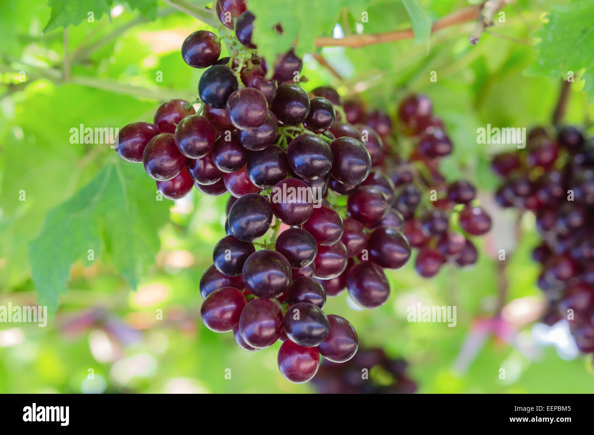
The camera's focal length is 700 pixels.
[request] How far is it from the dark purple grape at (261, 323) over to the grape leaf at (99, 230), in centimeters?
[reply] 16.0 cm
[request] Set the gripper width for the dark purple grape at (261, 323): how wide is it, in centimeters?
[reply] 2.0 cm
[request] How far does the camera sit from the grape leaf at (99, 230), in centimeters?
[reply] 39.7 cm
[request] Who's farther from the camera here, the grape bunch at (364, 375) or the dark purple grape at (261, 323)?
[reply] The grape bunch
